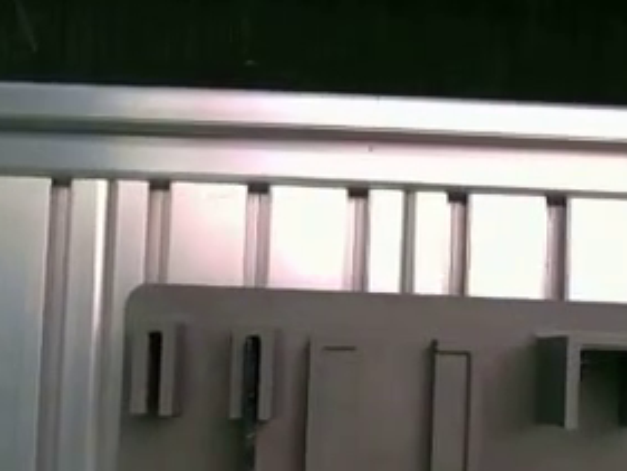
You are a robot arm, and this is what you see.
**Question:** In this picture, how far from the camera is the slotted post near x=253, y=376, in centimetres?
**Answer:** 32.2

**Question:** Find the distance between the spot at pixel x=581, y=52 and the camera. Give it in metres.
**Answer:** 1.158

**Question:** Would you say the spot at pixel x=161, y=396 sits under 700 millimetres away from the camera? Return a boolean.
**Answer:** true

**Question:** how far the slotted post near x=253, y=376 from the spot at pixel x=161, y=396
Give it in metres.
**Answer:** 0.034

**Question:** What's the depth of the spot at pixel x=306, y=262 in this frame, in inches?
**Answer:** 13.8

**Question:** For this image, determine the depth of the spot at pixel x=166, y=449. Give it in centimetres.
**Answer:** 33.5

